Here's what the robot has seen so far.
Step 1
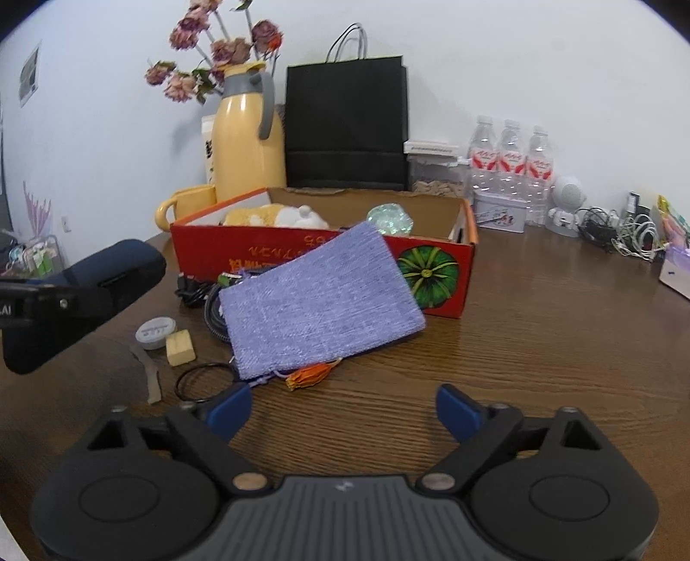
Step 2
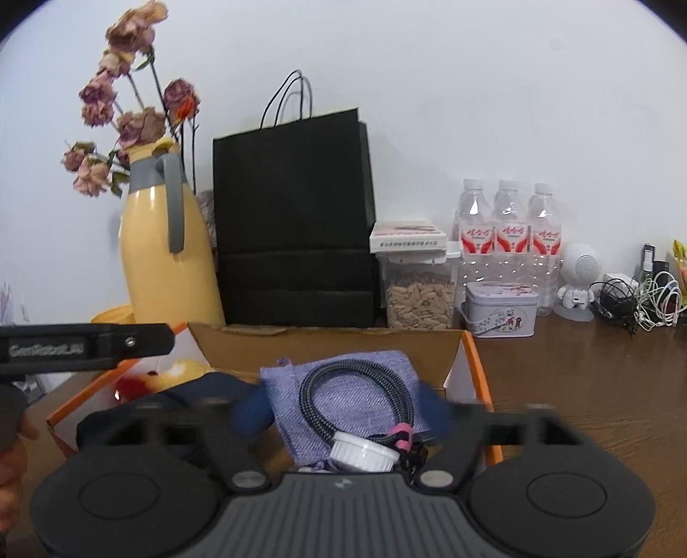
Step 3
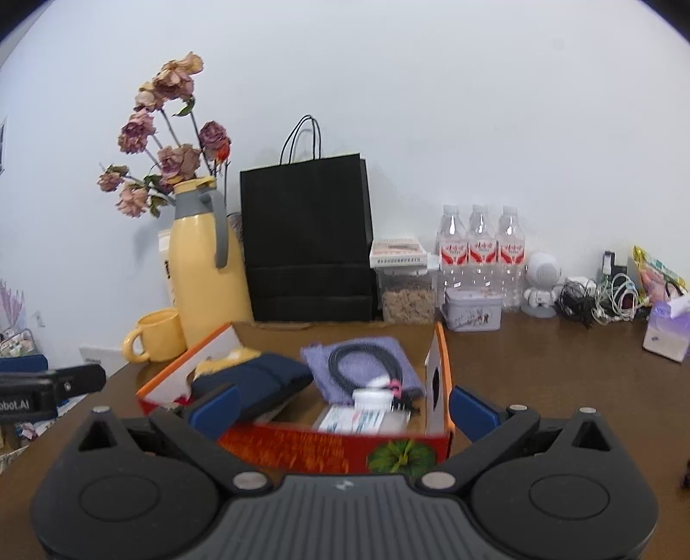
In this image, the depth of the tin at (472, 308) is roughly 55.2 centimeters.
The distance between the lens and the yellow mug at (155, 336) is 51.5 centimeters.
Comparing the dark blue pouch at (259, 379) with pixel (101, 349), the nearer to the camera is the dark blue pouch at (259, 379).
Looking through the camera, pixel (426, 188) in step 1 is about 56.4 centimeters away.
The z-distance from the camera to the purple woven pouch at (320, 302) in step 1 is 23.6 centimeters.
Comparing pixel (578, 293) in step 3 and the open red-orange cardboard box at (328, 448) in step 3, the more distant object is pixel (578, 293) in step 3.
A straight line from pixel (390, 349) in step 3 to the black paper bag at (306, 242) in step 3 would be 28.7 centimeters long.
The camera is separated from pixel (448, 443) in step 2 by 7.0 centimeters.
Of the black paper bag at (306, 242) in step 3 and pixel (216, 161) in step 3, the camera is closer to pixel (216, 161) in step 3.
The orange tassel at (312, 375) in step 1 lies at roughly 20.7 centimeters from the camera.
